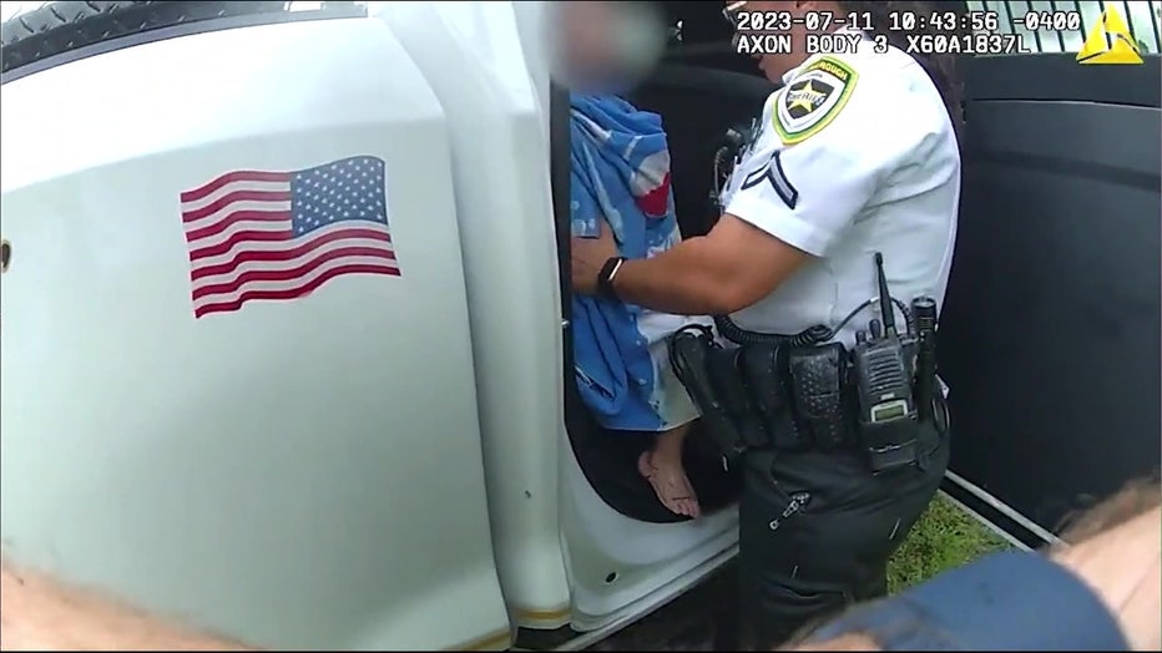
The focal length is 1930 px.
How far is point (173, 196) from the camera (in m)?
2.092
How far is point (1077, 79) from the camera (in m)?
3.116
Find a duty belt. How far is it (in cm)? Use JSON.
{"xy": [779, 398], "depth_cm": 276.1}
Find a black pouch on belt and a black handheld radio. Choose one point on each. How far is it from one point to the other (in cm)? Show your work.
Black pouch on belt: at (706, 388), depth ≈ 281.1 cm
Black handheld radio: at (884, 386), depth ≈ 269.6 cm
Offset in the image plane ≈ 24.2 cm
Depth offset = 281.1 − 269.6 = 11.5 cm
Distance = √(offset in the image plane² + depth offset²) = √(24.2² + 11.5²) = 26.8 cm
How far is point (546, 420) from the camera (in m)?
2.406
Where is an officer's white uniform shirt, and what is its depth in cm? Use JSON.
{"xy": [850, 188], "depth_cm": 254.8}
